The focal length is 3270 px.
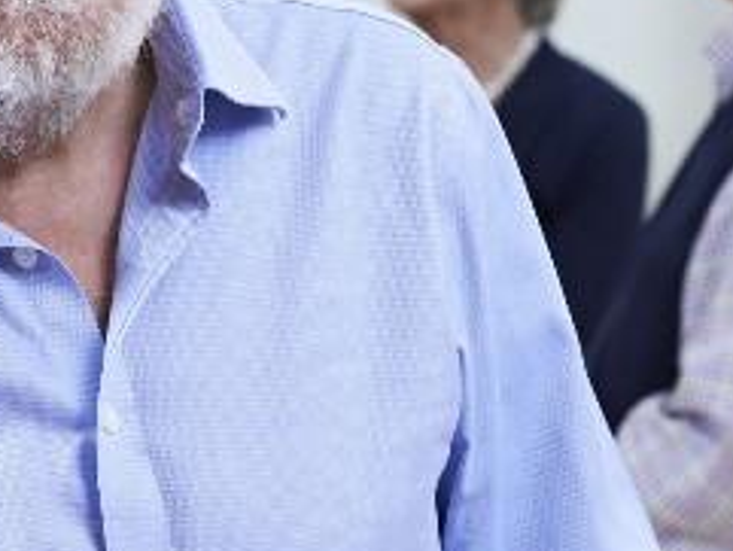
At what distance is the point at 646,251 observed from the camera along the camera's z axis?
341 centimetres

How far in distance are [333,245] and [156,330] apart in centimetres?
13

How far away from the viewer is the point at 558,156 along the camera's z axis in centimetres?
433

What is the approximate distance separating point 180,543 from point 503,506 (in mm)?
208

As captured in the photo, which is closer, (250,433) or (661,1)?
(250,433)

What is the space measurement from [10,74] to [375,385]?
27 cm

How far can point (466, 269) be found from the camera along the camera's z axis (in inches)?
76.4

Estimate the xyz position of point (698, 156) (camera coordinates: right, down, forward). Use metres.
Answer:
(0.34, -0.12, 3.38)

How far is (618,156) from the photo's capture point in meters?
4.32

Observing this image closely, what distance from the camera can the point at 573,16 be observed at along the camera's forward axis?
505cm

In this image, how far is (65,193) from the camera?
1.90 metres

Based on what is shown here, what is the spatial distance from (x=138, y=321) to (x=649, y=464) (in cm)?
149

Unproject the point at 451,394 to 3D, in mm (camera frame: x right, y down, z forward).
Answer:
(49, 68, 1897)

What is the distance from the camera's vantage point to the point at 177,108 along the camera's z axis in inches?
75.2

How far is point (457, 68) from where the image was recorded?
2017mm

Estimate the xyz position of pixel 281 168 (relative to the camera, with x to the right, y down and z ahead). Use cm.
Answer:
(-5, -6, 193)

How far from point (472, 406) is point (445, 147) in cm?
16

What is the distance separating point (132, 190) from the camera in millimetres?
1881

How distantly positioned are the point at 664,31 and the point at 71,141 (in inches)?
127
